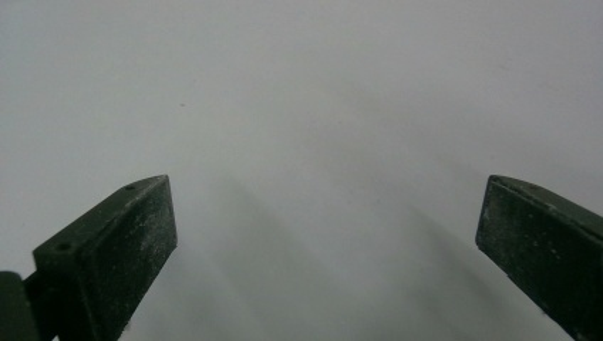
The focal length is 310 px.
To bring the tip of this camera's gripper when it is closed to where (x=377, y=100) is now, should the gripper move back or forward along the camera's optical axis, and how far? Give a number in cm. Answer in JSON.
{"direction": "forward", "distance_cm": 2.3}

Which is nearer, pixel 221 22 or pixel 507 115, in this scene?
pixel 507 115

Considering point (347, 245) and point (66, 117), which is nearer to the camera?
point (347, 245)

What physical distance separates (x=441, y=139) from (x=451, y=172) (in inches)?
0.59

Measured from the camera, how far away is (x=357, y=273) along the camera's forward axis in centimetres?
10.3

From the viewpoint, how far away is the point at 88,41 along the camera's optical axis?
167 millimetres

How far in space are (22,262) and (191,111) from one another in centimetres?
8.3

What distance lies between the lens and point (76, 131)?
139mm

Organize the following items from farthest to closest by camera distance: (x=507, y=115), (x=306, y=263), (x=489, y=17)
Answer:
(x=489, y=17) → (x=507, y=115) → (x=306, y=263)

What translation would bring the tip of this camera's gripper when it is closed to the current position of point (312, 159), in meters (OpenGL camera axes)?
(-0.004, 0.011, -0.012)

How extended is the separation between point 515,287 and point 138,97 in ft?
0.555

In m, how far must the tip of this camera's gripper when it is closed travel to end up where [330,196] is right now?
0.006

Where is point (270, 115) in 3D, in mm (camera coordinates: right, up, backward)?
(-13, 24, -136)

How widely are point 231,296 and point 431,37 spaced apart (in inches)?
5.80

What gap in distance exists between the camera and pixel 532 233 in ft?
0.233

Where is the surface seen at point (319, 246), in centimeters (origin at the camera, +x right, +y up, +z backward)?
(0.6, -2.7, -10.8)

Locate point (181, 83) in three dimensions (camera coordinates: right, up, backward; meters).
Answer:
(-0.057, 0.042, -0.148)

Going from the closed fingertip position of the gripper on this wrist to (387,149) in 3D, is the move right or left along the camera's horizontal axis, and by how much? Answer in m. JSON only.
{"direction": "right", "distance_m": 0.026}

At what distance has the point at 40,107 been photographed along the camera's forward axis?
14.7 centimetres

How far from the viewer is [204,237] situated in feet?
0.369

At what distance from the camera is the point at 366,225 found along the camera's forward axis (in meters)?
0.111

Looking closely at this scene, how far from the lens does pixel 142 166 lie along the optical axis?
128 millimetres

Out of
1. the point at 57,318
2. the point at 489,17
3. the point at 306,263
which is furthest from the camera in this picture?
the point at 489,17

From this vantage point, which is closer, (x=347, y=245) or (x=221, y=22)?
(x=347, y=245)

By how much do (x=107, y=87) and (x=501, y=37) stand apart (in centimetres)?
19.4

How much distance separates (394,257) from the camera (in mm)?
105

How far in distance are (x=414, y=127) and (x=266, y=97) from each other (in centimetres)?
6.6
